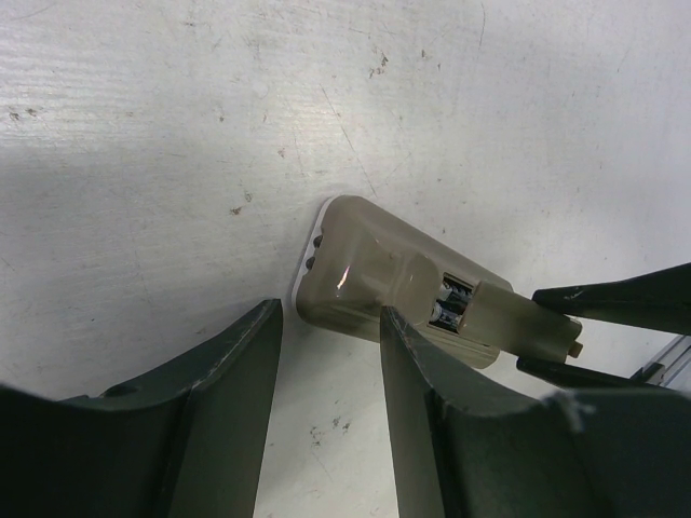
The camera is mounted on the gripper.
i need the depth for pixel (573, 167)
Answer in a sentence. The z-distance from the camera to pixel (573, 167) is 0.283 meters.
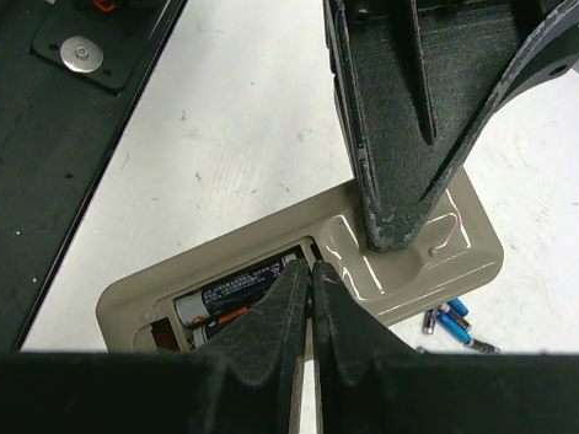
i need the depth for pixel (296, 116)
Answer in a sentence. The z-distance from the camera to pixel (296, 116) is 0.451 meters.
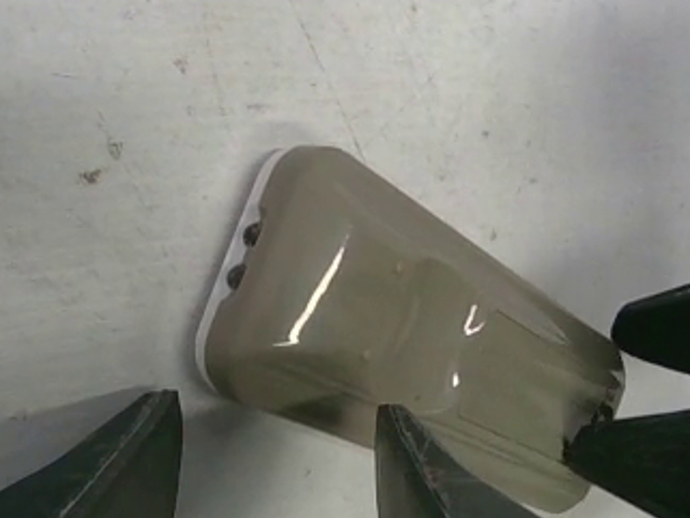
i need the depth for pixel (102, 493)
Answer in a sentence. The z-distance from the camera to pixel (102, 493) is 0.096 meters.
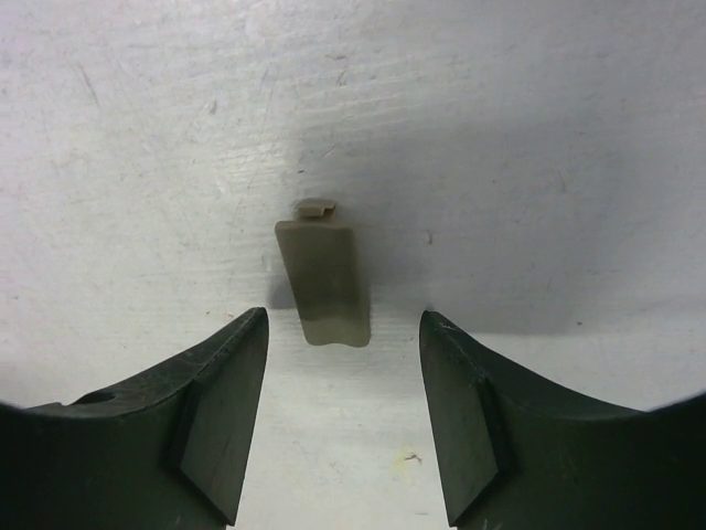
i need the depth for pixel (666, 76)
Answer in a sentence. The z-distance from the camera to pixel (666, 76) is 0.099 meters.
